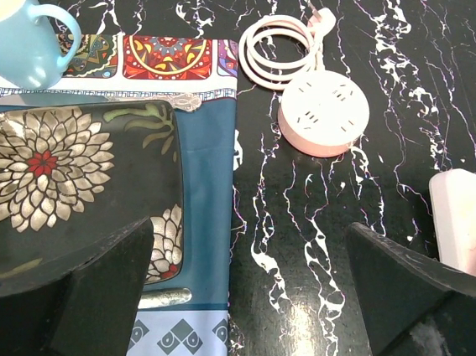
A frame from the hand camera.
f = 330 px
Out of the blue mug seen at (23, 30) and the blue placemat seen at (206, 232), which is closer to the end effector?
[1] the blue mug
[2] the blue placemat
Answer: 2
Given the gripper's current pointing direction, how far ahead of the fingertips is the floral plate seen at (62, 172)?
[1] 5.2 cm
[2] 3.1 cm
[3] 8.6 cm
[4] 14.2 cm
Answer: 4
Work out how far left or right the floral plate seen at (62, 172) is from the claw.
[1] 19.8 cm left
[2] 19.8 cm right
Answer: 1
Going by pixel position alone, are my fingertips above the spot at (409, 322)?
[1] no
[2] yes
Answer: 2
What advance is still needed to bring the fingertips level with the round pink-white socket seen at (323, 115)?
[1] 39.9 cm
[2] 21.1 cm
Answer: 2
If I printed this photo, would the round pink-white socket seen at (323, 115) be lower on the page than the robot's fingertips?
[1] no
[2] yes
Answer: 1
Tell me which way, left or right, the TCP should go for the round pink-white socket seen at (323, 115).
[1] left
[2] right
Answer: 2
